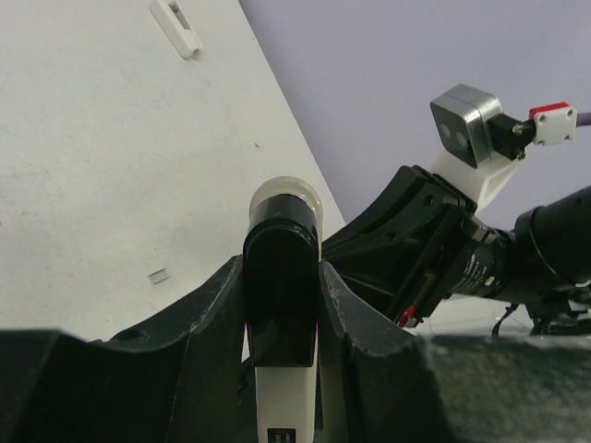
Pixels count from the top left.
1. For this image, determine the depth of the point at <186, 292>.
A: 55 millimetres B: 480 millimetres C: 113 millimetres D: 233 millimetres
B
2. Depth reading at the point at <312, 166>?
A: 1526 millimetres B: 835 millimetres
B
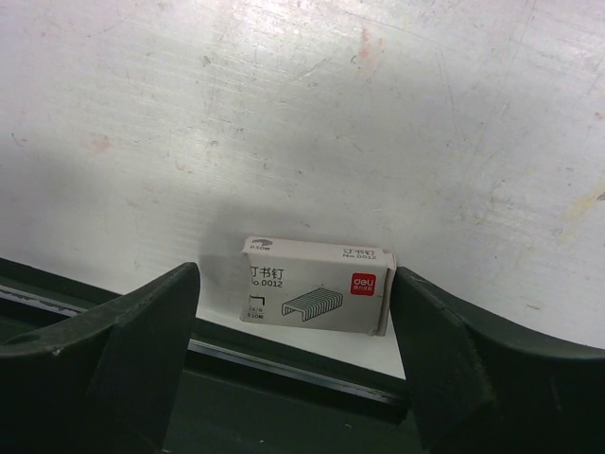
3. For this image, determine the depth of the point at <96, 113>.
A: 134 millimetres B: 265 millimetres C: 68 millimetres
A
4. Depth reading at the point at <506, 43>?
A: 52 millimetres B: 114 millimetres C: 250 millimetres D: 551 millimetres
B
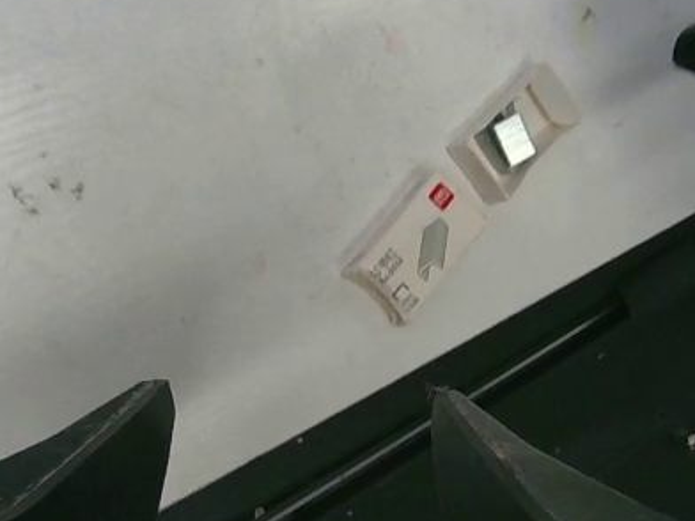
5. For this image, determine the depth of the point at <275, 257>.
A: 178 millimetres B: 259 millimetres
B
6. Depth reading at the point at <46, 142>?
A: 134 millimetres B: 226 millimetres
B
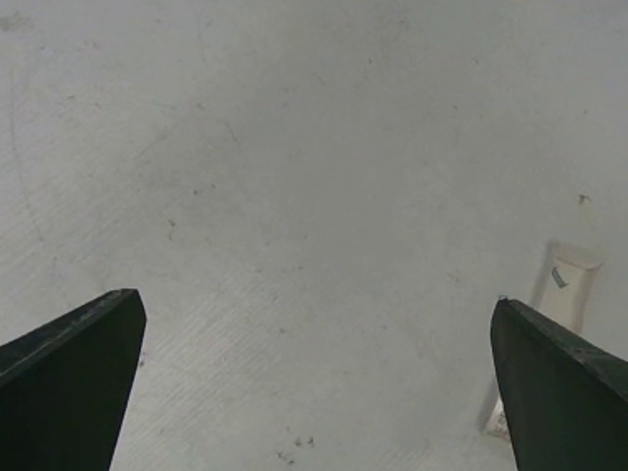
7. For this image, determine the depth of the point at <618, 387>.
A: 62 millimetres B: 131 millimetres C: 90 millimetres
C
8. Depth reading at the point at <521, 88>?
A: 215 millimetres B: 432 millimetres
B
